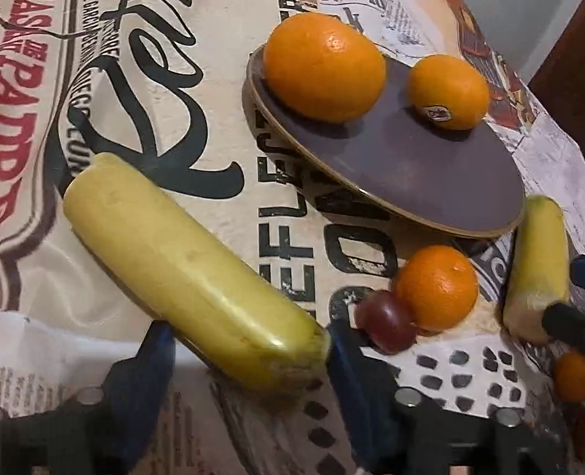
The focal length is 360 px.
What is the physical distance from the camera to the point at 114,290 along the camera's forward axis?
0.399 ft

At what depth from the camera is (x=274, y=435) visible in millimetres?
110

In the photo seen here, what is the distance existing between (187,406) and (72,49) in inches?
9.27

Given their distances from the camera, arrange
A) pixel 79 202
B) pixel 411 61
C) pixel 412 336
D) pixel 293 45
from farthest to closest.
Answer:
pixel 411 61 > pixel 293 45 > pixel 412 336 > pixel 79 202

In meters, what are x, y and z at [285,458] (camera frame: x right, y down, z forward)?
(0.000, 0.077, 0.106)

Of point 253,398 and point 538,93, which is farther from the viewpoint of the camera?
point 538,93

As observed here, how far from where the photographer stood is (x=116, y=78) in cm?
16.7

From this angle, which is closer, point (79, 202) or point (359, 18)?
point (79, 202)

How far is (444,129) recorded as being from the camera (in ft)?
0.77

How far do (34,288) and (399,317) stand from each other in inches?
5.65

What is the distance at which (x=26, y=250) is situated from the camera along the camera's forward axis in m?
0.11

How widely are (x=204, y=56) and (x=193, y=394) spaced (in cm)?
21.2

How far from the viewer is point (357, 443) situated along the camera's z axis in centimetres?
7.7

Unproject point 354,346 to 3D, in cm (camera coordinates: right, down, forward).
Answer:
(1.9, 3.2, 10.2)

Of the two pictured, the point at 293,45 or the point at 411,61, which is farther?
the point at 411,61

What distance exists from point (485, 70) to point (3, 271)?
1.511ft

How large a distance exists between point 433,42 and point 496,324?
1.013 feet

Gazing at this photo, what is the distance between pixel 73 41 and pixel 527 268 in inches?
12.69

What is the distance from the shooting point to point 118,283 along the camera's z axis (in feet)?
0.40

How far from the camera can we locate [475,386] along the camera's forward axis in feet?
0.46

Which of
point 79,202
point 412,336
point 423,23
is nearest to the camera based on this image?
point 79,202

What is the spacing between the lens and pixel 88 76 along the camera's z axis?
15.5 cm

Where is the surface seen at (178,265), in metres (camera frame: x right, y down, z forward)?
(-0.035, 0.009, 0.107)
